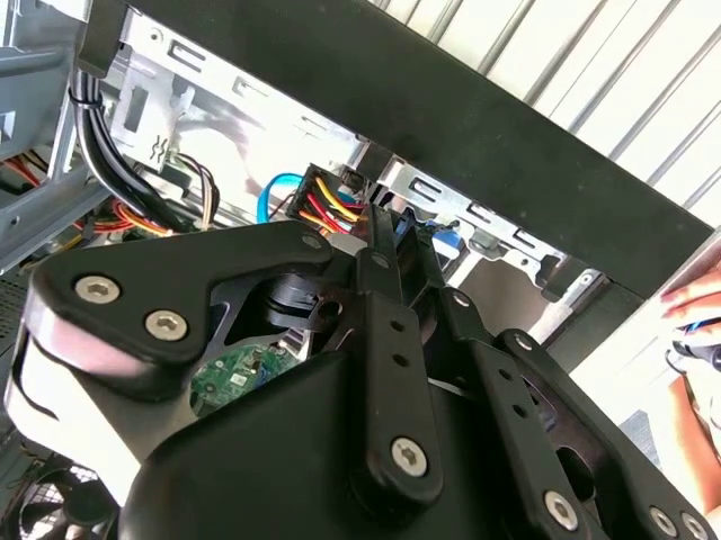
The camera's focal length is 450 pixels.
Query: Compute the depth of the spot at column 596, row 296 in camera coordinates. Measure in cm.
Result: 18.2 cm
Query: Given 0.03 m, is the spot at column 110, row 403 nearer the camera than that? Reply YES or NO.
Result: NO
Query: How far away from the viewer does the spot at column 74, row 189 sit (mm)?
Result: 255 mm
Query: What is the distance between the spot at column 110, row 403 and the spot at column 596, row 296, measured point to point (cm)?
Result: 17.8 cm
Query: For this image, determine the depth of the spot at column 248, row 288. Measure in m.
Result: 0.095 m
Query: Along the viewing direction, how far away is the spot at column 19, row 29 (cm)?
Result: 15.0 cm
